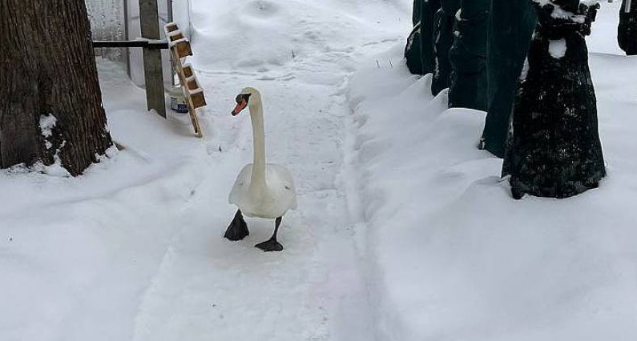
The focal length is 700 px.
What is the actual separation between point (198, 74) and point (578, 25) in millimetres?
7388

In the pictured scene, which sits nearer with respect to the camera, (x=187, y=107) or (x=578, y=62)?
(x=578, y=62)

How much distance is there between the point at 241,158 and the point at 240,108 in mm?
2165

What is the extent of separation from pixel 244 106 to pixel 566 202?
205 centimetres

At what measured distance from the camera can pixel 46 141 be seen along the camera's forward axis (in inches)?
189

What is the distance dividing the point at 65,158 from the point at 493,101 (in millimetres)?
3162

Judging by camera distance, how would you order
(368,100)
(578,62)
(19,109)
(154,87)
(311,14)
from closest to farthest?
(578,62) → (19,109) → (154,87) → (368,100) → (311,14)

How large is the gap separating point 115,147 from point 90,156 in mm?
406

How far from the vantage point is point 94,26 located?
7113 millimetres

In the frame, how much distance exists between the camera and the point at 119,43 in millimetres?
6607

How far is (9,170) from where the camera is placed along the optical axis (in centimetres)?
461

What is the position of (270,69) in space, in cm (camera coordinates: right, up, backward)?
(-76, 160, -1102)

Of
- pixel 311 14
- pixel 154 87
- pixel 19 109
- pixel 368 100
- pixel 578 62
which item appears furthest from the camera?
pixel 311 14

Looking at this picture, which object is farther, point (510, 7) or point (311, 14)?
point (311, 14)

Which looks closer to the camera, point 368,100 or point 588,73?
point 588,73

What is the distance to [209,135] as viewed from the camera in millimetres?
6989

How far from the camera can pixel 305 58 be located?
38.5ft

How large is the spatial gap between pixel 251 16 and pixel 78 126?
854 cm

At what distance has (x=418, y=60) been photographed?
905cm

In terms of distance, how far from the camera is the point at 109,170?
5.23 metres

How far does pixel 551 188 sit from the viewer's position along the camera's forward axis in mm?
3873

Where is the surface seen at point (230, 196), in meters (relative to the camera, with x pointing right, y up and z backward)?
(-0.60, -0.18, -4.72)

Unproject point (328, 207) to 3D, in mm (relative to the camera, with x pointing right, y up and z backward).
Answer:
(76, -294, -5500)
